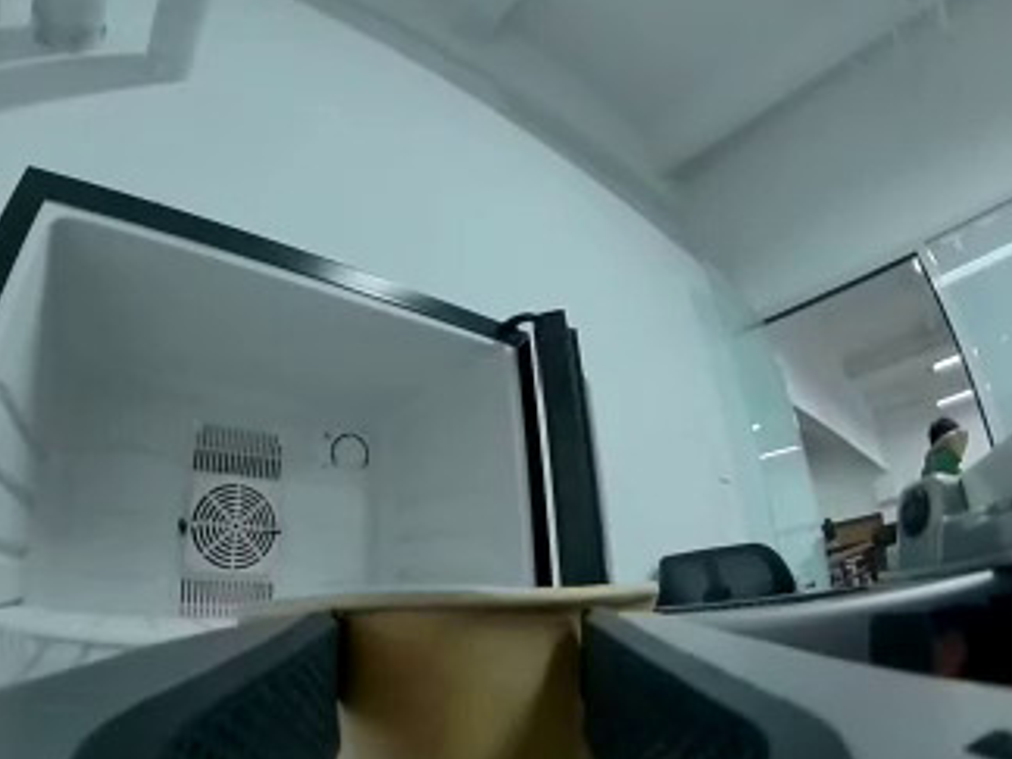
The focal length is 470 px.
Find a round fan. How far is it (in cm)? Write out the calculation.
Location: (232, 523)
Edge pixels: (220, 568), (247, 487)
Size in the image = √((247 − 220)² + (568 − 487)²) = 85 px
Real size ≈ 8.1 cm
Distance = focal length × real size ÷ size in the image = 470 × 8.1 ÷ 85 = 44.8 cm
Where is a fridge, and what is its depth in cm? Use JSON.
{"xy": [176, 423], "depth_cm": 41.8}
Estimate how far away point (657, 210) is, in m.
2.313
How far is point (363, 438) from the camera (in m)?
0.538
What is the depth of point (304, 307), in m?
0.341
